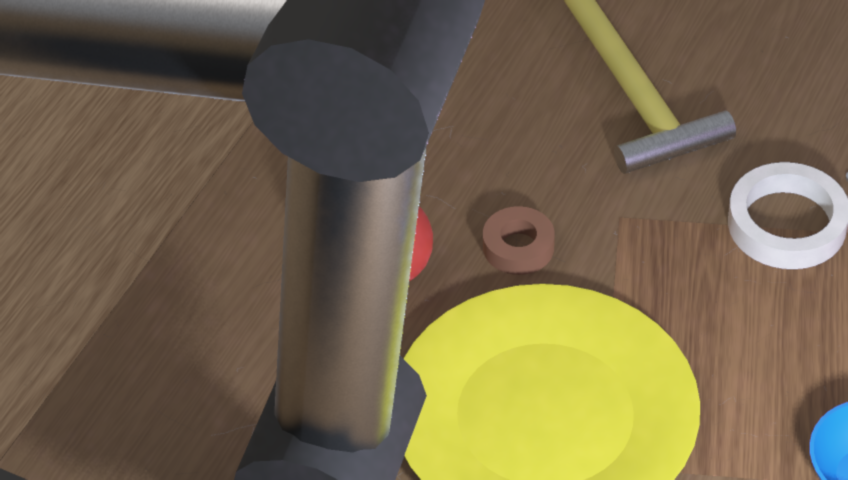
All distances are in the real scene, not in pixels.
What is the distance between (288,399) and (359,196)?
0.786 feet

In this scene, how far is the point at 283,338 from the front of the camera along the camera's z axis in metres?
1.403

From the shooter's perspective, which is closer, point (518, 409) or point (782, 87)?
point (518, 409)

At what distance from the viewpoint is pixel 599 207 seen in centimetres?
189.4

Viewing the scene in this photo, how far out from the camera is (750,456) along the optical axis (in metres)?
1.714

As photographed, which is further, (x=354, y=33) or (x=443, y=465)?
(x=443, y=465)

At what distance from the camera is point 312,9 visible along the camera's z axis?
1.151 meters

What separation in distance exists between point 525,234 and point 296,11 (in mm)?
745

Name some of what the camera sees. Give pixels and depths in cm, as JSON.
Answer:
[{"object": "plate", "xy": [551, 391], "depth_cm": 175.7}]

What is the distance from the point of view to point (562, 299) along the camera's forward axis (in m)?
1.806

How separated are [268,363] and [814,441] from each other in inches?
18.00

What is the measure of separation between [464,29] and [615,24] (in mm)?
869

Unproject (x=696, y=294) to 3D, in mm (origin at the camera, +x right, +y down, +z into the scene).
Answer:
(234, 47, 1826)

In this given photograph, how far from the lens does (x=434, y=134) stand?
1.958 metres

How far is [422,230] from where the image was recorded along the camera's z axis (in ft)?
5.908

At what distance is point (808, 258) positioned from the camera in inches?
72.16

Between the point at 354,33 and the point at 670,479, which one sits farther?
the point at 670,479

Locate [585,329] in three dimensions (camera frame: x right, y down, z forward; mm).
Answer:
(136, 76, 1791)
